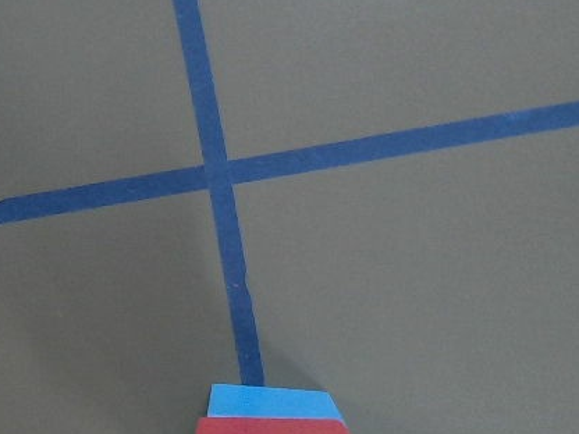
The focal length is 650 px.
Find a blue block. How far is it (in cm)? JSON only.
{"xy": [231, 398], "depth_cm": 25.6}
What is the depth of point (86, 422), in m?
0.280
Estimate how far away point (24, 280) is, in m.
0.274
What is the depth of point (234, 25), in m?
0.265
